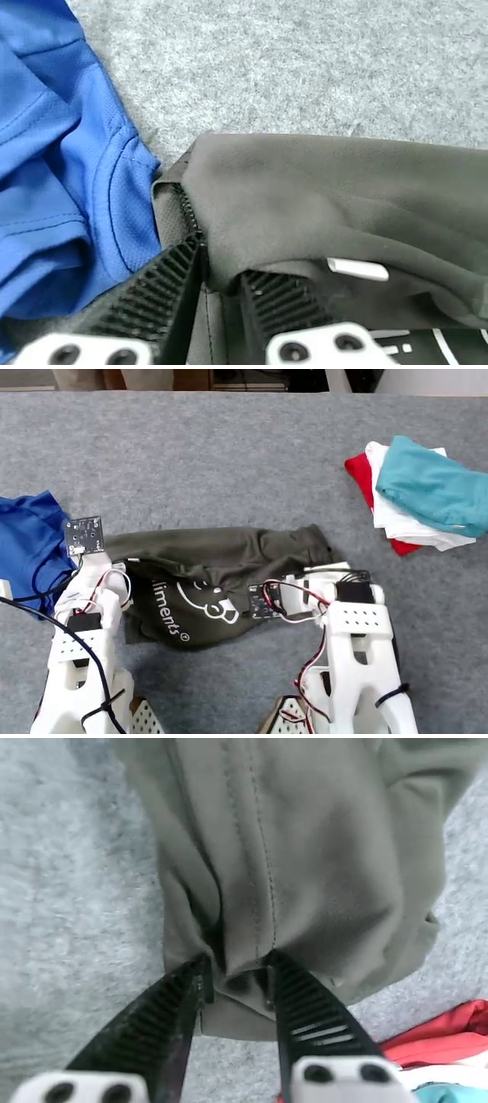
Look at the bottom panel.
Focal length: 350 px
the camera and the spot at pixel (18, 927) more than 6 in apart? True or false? false
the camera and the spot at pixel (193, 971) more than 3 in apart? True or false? true
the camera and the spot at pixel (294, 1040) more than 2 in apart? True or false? true
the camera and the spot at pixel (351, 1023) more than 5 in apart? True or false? false
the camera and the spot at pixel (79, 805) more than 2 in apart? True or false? true
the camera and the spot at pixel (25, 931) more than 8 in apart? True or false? false
